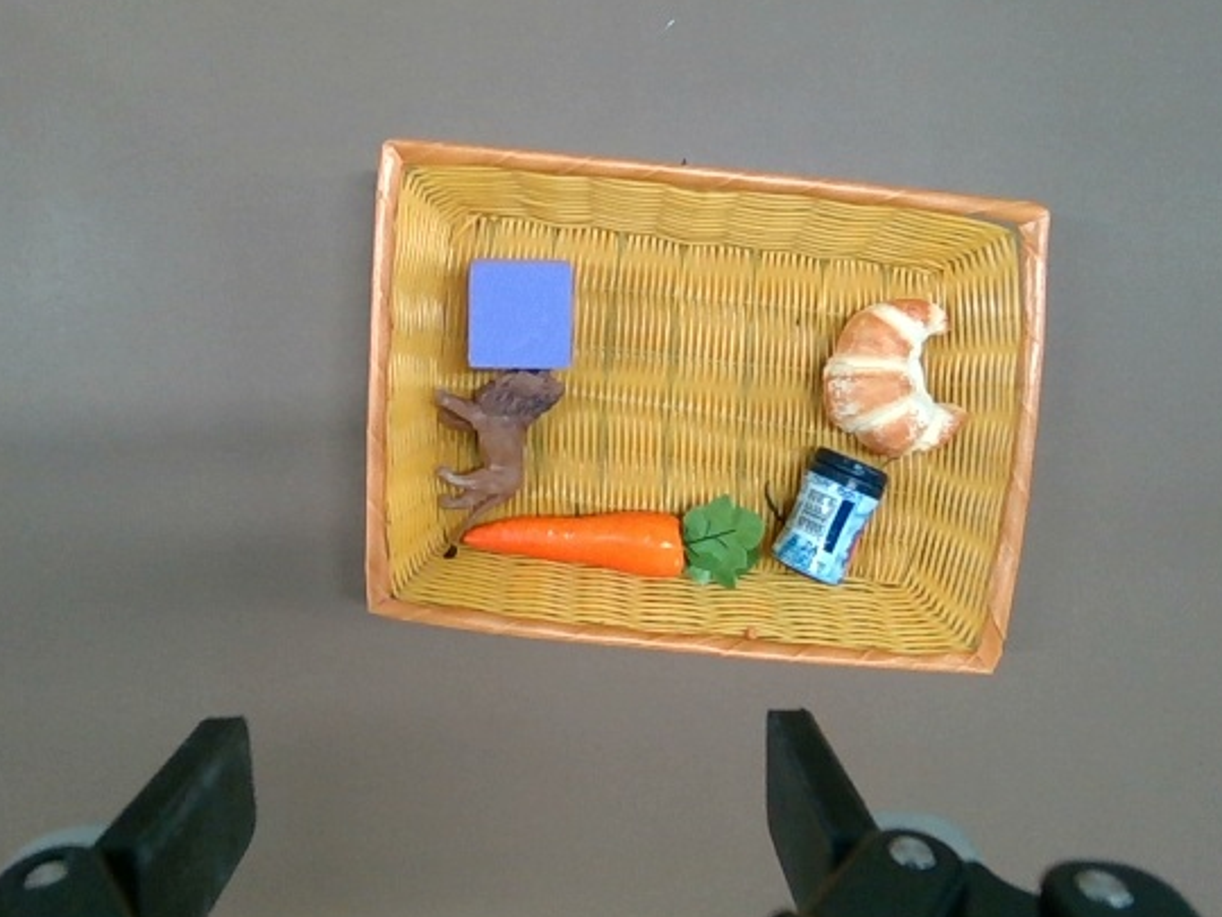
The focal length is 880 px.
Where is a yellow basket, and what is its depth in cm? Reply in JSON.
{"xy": [725, 279], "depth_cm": 56.9}
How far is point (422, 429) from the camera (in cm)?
55.4
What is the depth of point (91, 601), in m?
0.592
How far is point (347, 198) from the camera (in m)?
0.570
